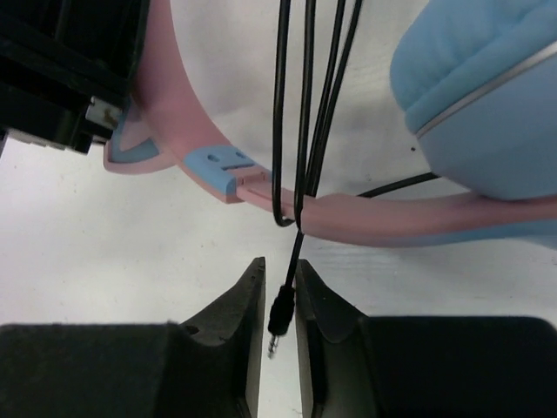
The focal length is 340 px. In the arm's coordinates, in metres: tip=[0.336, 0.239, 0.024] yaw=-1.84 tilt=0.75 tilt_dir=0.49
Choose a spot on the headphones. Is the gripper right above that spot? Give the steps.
Headphones: at (474, 64)
Spot straight below the gripper: (315, 238)
Error right in the image ≈ 0.067 m
Error up in the image ≈ 0.074 m
Image right, in the arm's axes = (cos(yaw), sin(yaw)) = (cos(-1.84), sin(-1.84)) = (-0.266, -0.964)
Image up, in the arm's axes = (-sin(yaw), cos(yaw)) = (0.964, -0.266)
Move = error right · image right + error up · image up = 0.067 · (-0.266, -0.964) + 0.074 · (0.964, -0.266) = (0.054, -0.084) m
Goal = tip + move = (0.336, 0.239) + (0.054, -0.084) = (0.390, 0.155) m
Length of the move = √(0.054² + (-0.084)²) = 0.100 m
Lined up (within 0.02 m)? 0.100 ≥ 0.02, so no
